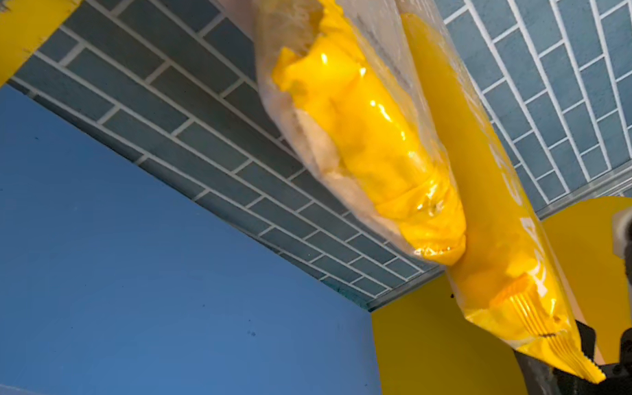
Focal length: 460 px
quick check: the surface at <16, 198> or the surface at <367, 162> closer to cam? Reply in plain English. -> Depth-wise, of the surface at <16, 198> and the surface at <367, 162>, the nearer is the surface at <367, 162>.
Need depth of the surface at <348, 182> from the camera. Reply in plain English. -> In this image, the depth of the surface at <348, 182> is roughly 11.2 centimetres.
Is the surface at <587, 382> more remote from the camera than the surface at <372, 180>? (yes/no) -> Yes
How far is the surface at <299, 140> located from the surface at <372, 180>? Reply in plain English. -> Between the surface at <299, 140> and the surface at <372, 180>, the distance is 1.9 centimetres.
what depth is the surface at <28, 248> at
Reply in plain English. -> The surface at <28, 248> sits 34.7 centimetres from the camera.
